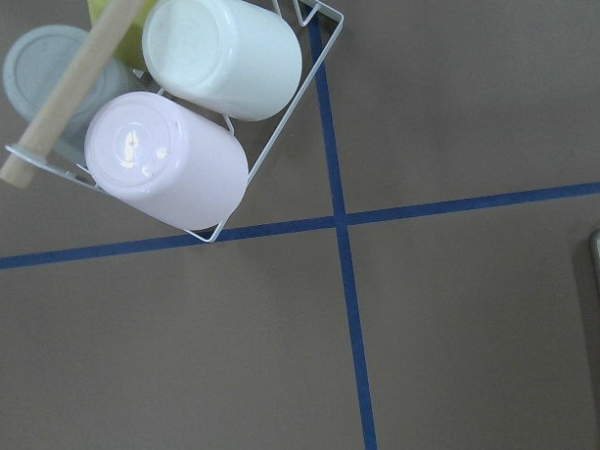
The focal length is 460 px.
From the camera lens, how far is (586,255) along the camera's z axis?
0.385 meters

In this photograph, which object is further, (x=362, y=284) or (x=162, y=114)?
(x=362, y=284)

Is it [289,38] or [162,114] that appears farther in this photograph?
[289,38]

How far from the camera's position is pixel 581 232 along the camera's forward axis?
15.21 inches

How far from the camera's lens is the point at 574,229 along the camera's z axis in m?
0.387

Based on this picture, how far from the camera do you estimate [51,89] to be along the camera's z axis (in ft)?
0.768

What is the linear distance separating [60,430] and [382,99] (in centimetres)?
39.4

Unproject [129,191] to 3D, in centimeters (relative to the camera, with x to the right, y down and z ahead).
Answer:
(-8.7, -1.7, 23.4)

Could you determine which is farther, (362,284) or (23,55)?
(362,284)

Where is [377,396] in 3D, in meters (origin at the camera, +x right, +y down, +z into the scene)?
(0.065, 0.143, 0.378)

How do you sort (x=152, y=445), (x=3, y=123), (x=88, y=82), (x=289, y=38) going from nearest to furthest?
(x=88, y=82) → (x=289, y=38) → (x=152, y=445) → (x=3, y=123)

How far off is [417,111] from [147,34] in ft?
0.780

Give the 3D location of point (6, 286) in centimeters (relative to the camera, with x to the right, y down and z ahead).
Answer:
(-25.2, 5.3, 39.2)

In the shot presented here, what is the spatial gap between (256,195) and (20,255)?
0.211 metres

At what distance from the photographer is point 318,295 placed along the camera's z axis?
386 millimetres

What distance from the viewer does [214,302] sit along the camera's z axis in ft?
1.270

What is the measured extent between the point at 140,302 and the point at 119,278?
0.028 meters

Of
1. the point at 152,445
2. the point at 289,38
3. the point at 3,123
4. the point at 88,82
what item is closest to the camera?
the point at 88,82

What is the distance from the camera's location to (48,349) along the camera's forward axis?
0.386m

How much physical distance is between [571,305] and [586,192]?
9.8 centimetres

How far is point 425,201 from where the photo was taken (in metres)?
0.391

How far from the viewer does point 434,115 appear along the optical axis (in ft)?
1.303

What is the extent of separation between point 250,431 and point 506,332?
230 millimetres
